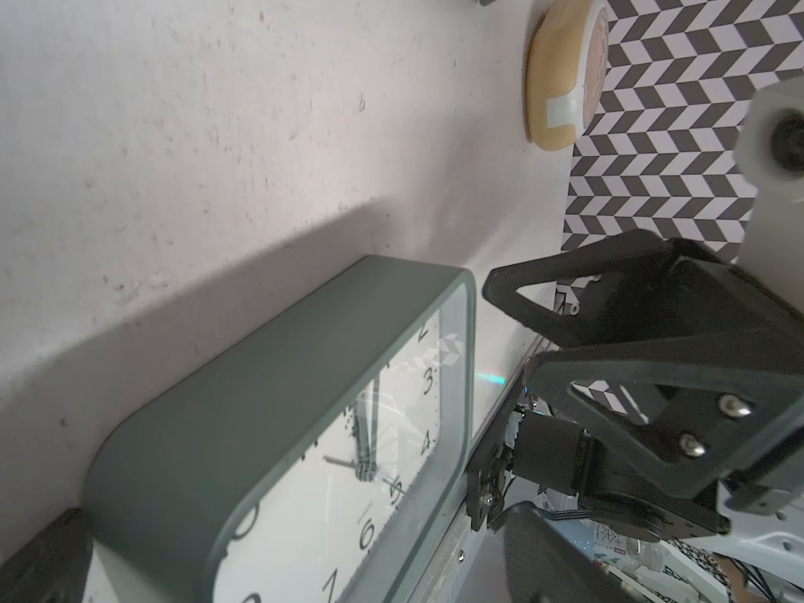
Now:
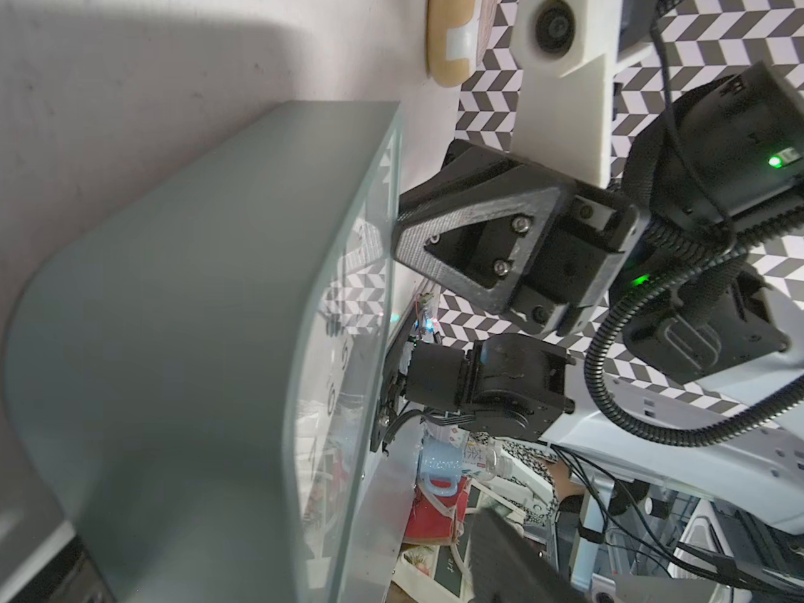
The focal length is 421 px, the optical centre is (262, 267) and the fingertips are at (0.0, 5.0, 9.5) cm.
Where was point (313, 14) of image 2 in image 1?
[395, 139]
